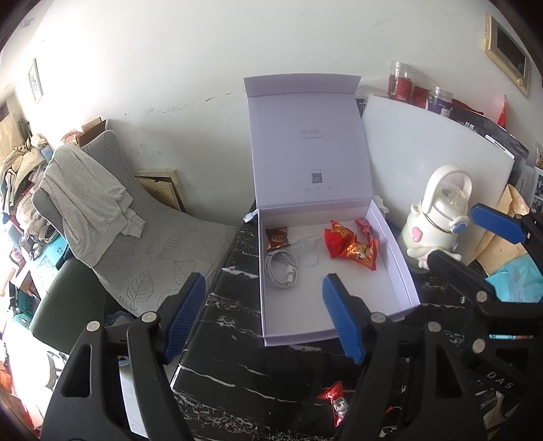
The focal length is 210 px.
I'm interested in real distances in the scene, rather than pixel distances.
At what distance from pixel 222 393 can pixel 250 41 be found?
72.9 cm

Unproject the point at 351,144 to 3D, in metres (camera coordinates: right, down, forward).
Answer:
(0.155, -0.146, 0.362)

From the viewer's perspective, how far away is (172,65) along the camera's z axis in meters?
0.469

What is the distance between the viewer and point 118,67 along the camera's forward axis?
0.473 m

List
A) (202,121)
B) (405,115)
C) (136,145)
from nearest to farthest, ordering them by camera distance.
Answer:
(405,115) → (202,121) → (136,145)

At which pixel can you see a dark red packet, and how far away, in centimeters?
(277, 237), 37.9 centimeters

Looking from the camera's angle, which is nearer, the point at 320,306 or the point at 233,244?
the point at 320,306

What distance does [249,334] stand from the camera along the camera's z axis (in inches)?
10.88

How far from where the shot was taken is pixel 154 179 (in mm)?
851

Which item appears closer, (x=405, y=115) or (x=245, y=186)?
(x=405, y=115)

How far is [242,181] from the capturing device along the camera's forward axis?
2.455ft

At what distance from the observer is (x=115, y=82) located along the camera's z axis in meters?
0.525

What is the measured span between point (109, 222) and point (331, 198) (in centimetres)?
74.8

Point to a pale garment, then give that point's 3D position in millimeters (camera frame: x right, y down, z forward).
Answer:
(85,203), at (-657, -58, 515)

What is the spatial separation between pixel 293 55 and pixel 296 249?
46.3 centimetres

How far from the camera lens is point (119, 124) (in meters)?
0.681

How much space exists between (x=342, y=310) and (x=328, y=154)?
33.0cm

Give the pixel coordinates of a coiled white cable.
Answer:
[279,268]

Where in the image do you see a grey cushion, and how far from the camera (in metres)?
[163,244], 0.746 metres

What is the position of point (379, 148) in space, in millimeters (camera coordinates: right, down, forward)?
(212, -139, 349)

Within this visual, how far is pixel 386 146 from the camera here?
0.339m
